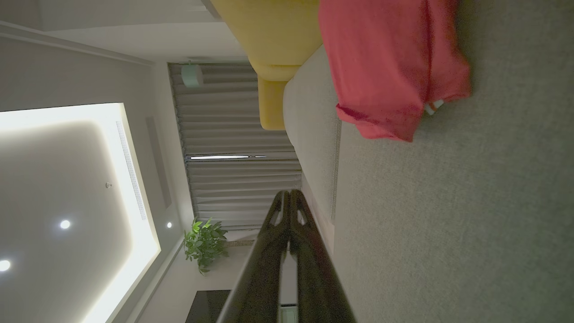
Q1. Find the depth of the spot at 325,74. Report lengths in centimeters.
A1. 57.1 centimeters

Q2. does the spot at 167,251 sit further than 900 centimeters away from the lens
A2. no

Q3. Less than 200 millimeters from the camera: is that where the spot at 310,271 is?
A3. yes

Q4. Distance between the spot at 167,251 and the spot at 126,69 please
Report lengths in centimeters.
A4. 276.4 centimeters

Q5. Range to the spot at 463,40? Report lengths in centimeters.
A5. 12.6 centimeters

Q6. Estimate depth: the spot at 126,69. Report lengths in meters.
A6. 2.678 meters

